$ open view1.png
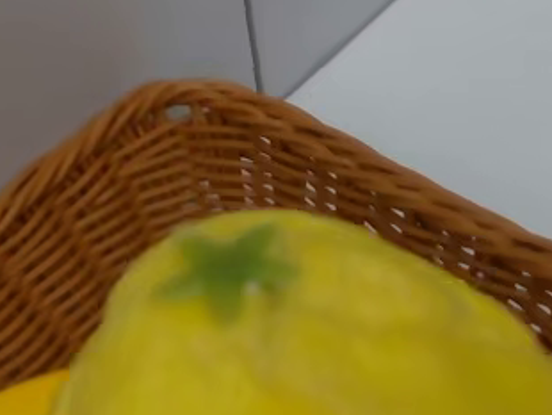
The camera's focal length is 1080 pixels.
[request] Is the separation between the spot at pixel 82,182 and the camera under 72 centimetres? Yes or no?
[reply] Yes.
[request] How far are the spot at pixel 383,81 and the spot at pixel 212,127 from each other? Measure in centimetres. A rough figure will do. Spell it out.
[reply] Ten centimetres.
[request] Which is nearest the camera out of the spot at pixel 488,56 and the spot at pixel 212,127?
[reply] The spot at pixel 212,127.
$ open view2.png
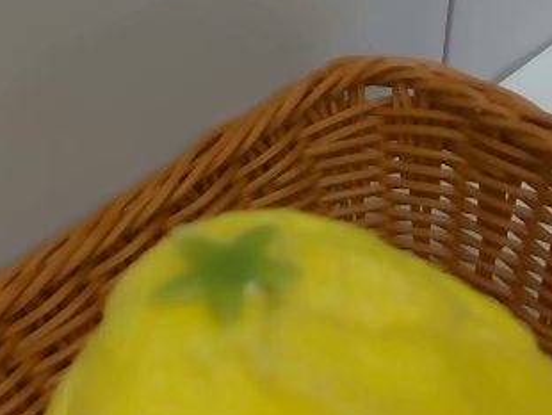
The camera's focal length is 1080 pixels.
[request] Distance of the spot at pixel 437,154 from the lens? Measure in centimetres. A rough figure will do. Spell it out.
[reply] Twenty-eight centimetres.
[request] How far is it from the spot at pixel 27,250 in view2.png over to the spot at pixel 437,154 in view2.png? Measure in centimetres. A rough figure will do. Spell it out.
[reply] Eleven centimetres.
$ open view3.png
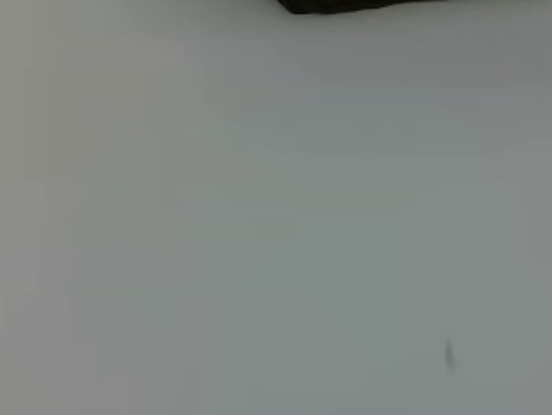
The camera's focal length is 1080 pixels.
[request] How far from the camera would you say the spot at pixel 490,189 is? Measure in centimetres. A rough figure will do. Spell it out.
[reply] Forty-four centimetres.
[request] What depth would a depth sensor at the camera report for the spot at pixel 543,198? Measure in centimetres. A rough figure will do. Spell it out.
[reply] Forty-three centimetres.
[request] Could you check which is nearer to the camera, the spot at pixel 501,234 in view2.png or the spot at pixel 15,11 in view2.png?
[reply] The spot at pixel 15,11 in view2.png.
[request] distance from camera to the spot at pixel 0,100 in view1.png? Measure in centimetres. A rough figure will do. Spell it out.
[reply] Thirty centimetres.
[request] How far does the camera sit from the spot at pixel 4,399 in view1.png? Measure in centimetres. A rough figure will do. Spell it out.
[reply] Twenty-eight centimetres.
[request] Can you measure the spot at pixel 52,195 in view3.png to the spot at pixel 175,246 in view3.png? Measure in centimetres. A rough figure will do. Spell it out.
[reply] Six centimetres.
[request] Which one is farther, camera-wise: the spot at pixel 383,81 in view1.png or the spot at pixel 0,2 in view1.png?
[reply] The spot at pixel 383,81 in view1.png.
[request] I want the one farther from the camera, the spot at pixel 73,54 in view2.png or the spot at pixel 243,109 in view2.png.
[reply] The spot at pixel 243,109 in view2.png.
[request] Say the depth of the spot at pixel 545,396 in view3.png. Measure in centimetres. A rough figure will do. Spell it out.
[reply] Thirty-eight centimetres.
